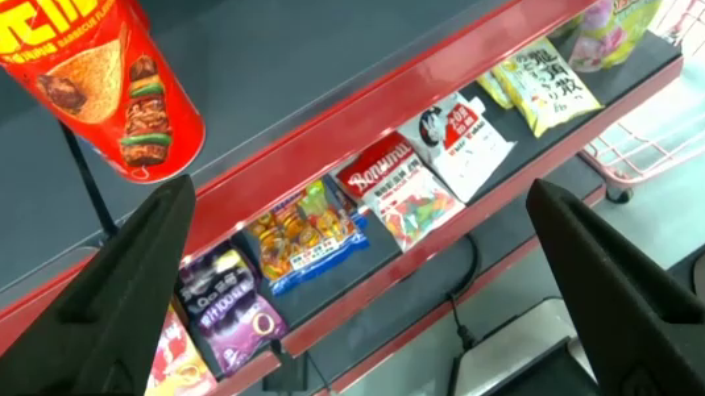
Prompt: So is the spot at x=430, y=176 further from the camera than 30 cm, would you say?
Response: Yep.

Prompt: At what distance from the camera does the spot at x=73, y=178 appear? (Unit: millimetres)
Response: 276 mm.

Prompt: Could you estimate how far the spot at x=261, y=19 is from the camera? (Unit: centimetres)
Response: 33.5 cm.

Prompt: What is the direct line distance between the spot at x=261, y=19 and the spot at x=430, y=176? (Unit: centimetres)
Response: 41.0 cm.

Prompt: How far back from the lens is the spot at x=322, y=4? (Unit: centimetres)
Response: 33.6 cm.

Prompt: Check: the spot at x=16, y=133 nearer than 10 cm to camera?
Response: Nope.

